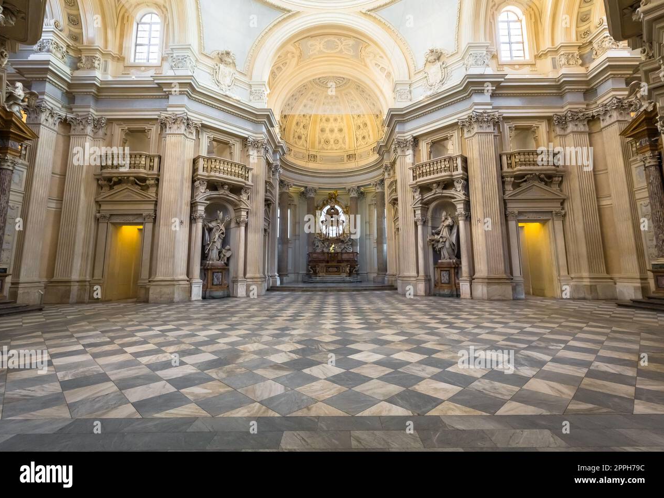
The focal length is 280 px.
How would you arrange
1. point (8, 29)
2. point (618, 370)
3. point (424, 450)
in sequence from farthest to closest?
point (8, 29)
point (618, 370)
point (424, 450)

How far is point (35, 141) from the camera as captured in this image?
35.7 ft

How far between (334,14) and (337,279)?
54.6 ft

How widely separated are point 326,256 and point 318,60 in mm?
13761

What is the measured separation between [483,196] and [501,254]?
2.64m

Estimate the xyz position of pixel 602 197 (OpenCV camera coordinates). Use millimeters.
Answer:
(11285, -2136, 11812)

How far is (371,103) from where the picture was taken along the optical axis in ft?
73.4

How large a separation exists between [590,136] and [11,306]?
22.2 meters

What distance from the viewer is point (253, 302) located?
11041mm

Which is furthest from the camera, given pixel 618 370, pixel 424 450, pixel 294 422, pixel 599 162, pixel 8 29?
pixel 599 162

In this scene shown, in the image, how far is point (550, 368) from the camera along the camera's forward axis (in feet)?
11.2

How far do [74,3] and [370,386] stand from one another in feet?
61.4

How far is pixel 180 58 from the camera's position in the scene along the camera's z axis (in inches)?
505

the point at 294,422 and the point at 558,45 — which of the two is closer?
the point at 294,422

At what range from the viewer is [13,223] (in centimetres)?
1028

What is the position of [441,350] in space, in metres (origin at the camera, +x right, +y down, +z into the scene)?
(1.64, 1.52, 4.22)

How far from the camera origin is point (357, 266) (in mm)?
22936

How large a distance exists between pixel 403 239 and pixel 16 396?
14262 mm

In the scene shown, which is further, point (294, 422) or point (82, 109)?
point (82, 109)

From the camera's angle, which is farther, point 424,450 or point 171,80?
point 171,80

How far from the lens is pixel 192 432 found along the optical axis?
2049 millimetres

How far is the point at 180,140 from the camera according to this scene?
1254 cm
